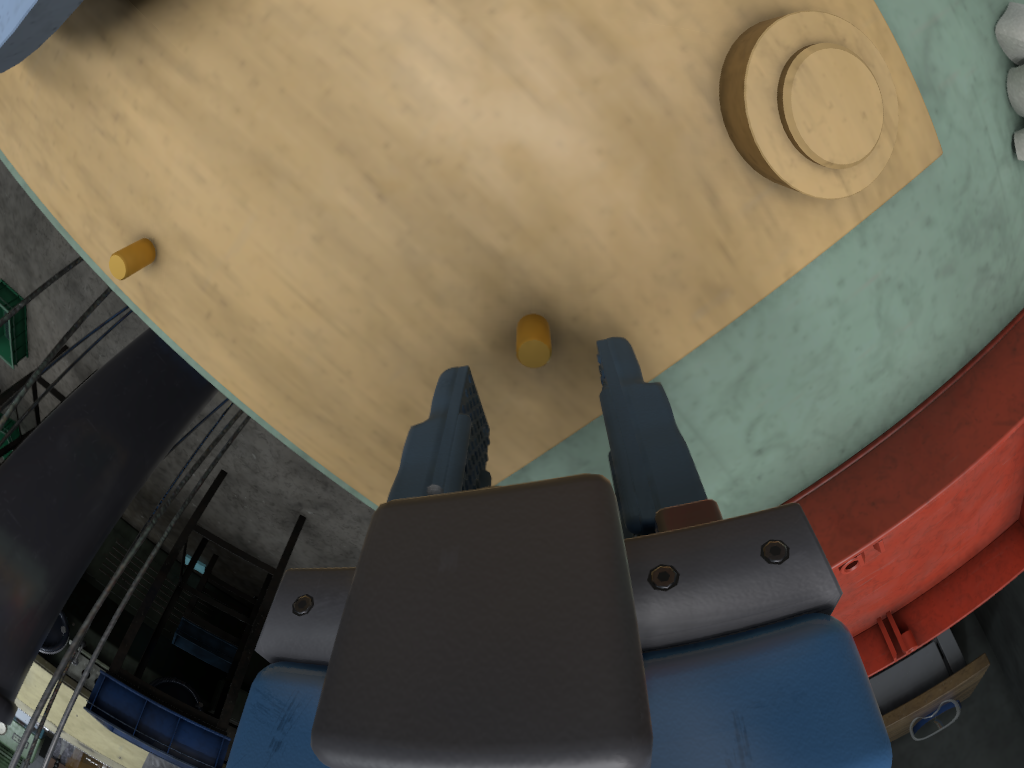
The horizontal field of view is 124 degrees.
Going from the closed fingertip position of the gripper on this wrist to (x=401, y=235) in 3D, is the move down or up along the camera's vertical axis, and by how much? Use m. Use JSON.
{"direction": "up", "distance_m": 0.057}

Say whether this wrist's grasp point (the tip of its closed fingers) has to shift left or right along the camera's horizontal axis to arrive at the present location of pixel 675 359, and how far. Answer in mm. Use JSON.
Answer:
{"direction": "right", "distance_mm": 60}

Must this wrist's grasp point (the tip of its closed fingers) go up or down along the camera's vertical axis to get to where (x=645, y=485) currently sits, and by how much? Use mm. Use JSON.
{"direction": "down", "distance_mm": 20}

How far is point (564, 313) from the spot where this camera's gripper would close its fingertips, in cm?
4.0

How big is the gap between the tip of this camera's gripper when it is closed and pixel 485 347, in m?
0.043

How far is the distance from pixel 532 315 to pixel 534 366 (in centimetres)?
2.3

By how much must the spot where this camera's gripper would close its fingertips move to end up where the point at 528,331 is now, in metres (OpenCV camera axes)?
(-0.003, -0.020, 0.012)

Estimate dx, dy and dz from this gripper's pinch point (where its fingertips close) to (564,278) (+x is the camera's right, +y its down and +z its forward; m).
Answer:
(0.011, -0.041, 0.018)

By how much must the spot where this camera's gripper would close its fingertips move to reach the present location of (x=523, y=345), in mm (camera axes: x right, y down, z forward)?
(-5, -15, 9)

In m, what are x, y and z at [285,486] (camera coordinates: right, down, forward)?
(-0.782, 0.354, 1.474)

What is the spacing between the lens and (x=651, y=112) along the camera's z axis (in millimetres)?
140

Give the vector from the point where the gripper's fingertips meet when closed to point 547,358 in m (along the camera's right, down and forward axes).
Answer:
(0.003, -0.010, 0.011)

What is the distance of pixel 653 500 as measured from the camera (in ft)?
0.288

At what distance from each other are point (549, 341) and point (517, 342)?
0.038 feet

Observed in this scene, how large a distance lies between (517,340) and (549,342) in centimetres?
1.2

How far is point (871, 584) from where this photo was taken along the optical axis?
31.8cm

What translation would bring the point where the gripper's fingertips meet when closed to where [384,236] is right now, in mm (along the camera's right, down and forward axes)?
(-58, -57, 10)

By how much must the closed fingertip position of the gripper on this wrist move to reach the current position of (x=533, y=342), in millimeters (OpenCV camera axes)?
(-2, -16, 8)

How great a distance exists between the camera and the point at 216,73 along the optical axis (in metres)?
0.129

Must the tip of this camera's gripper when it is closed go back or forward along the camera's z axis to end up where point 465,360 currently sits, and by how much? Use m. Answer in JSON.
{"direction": "forward", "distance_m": 0.038}
